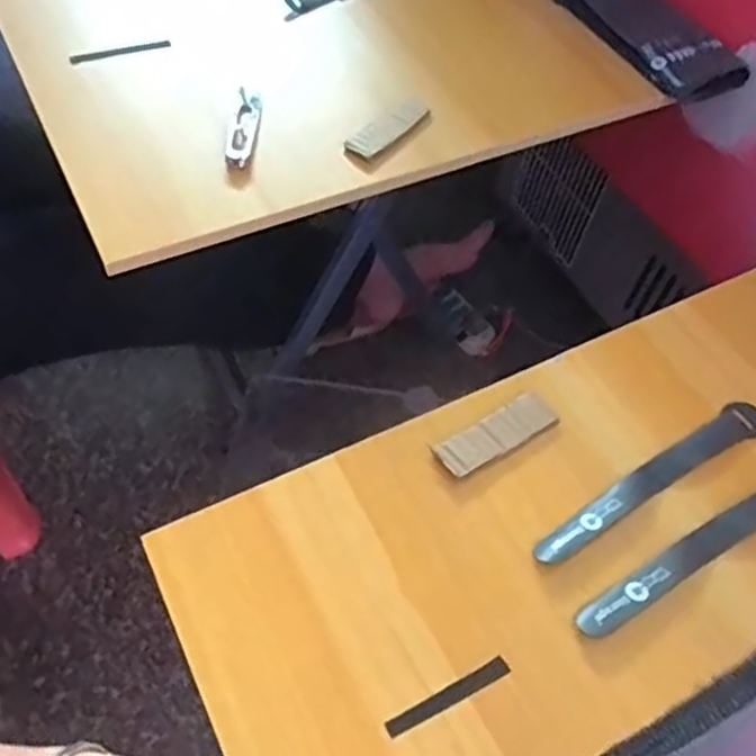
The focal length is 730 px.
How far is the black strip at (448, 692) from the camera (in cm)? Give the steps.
Edge pixels: (387, 733), (506, 662)
Real size: about 7.2 cm
Apparent size = sqrt((506 - 387)^2 + (733 - 662)^2) = 139 px
Distance = focal length * real size / apparent size = 730 * 7.2 / 139 = 37.8 cm
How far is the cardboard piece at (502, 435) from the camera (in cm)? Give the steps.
Edge pixels: (442, 465), (548, 404)
Real size: about 7.8 cm
Apparent size = sqrt((548 - 442)^2 + (465 - 404)^2) = 122 px
Distance = focal length * real size / apparent size = 730 * 7.8 / 122 = 46.7 cm
